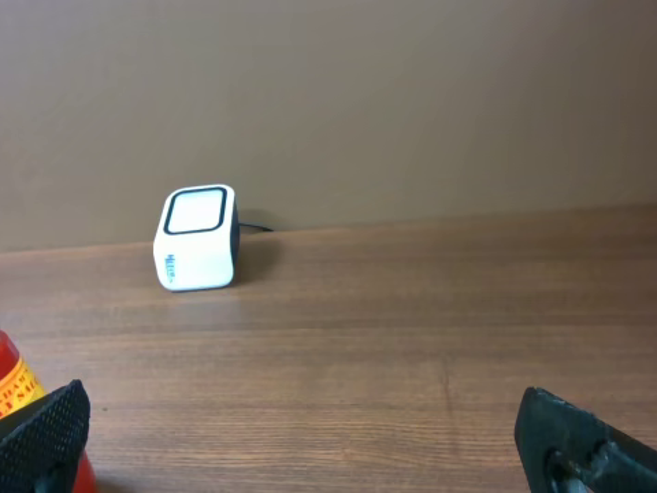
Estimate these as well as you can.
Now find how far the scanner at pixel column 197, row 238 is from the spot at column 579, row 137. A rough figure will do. 48 cm
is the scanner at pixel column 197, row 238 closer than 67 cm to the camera yes
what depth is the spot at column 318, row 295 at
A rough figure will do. 48 cm
